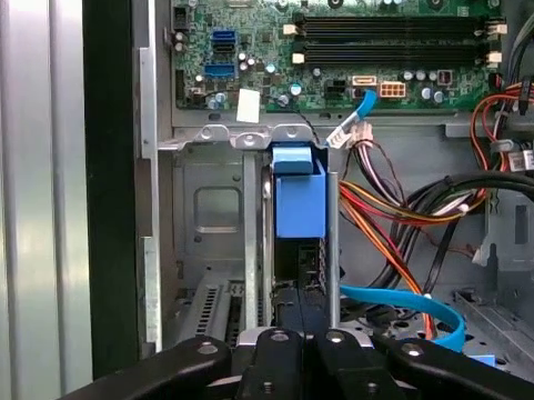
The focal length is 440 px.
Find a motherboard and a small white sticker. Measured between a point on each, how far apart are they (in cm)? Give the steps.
Motherboard: at (278, 3), depth ≈ 32.4 cm
Small white sticker: at (249, 103), depth ≈ 27.5 cm
Gap in the image plane ≈ 8.0 cm
Depth gap = 32.4 - 27.5 = 4.9 cm
Straight-line distance = √(gap in the image plane² + depth gap²) = √(8.0² + 4.9²) = 9.4 cm
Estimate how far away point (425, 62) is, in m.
0.322
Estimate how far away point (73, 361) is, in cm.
35.1
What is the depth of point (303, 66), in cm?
32.4
